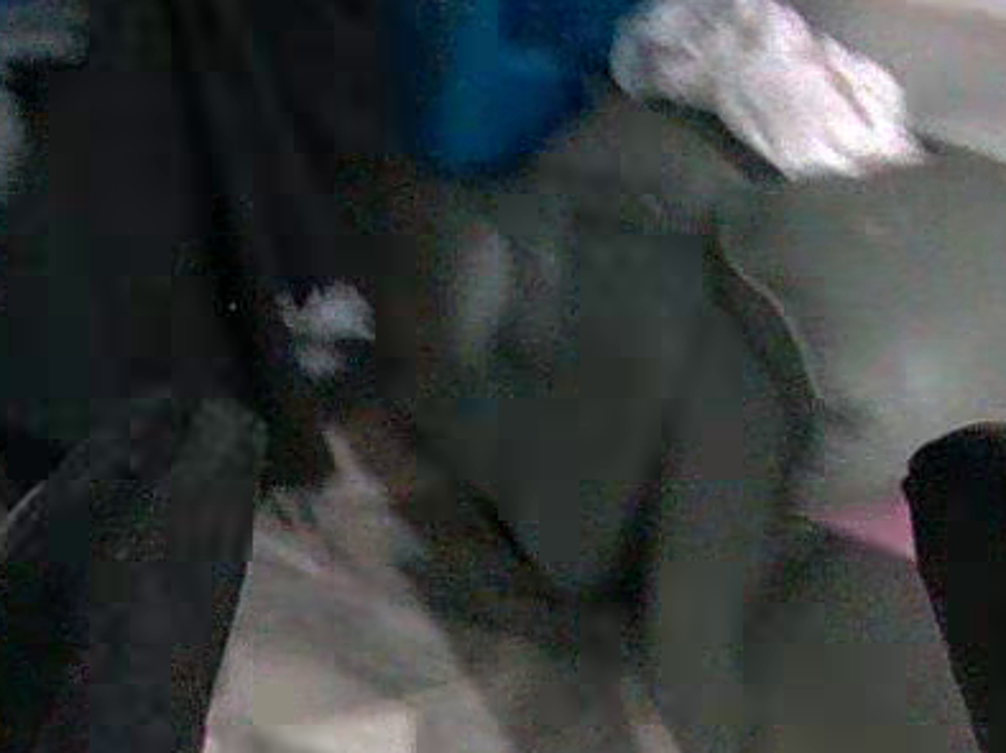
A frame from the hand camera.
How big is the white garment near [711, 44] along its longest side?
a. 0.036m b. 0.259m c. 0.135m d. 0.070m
b.
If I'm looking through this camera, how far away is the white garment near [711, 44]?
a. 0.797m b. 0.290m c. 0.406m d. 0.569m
a.
